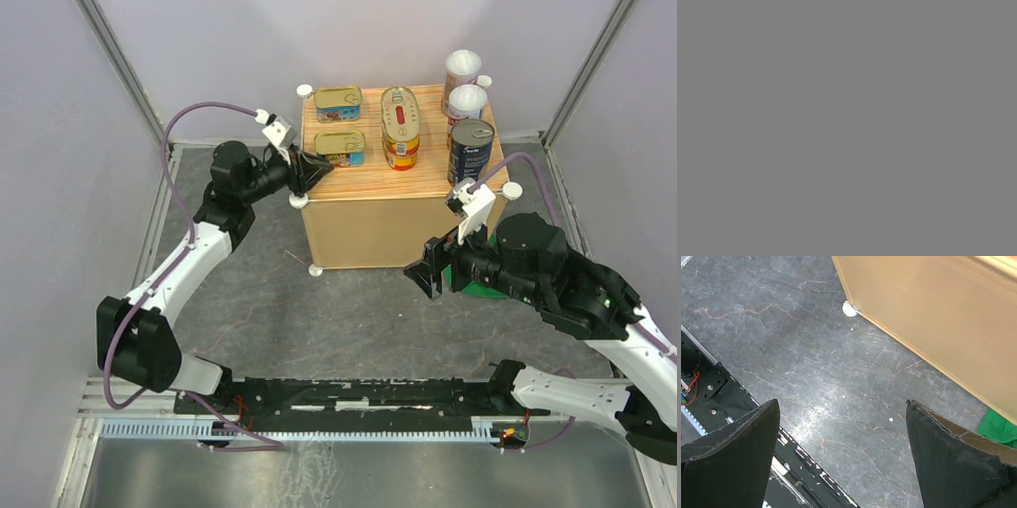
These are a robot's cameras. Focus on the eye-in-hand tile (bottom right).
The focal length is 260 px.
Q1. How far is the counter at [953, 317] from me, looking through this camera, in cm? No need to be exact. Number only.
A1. 30

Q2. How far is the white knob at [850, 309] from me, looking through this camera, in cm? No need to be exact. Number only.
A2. 54

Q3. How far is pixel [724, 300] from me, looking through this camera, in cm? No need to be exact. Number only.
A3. 60

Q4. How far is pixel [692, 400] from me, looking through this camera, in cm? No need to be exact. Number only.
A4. 55

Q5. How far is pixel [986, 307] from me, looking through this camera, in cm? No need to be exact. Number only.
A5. 24

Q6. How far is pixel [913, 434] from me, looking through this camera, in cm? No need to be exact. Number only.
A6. 13

